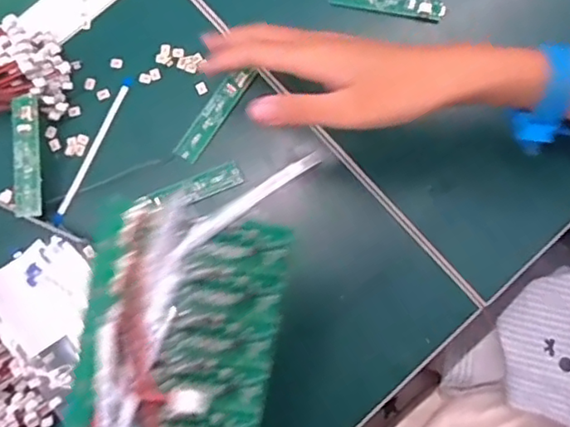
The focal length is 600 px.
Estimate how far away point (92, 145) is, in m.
0.444
